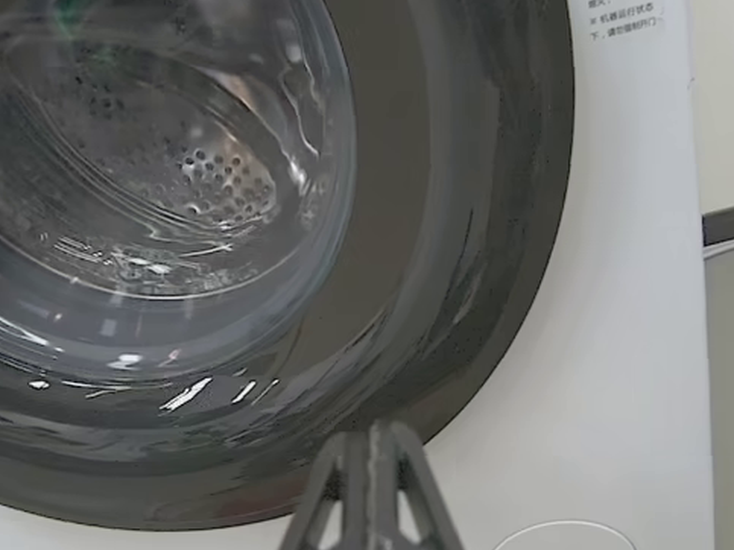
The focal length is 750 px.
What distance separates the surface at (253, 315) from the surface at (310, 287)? 4.6 centimeters
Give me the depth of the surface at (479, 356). 40.1 centimeters
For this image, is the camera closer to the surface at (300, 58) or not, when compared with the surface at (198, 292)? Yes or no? Yes
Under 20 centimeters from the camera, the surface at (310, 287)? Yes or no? No
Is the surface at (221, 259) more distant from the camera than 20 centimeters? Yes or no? Yes
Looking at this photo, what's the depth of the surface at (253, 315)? 41.3 centimeters
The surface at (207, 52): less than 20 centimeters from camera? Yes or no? No
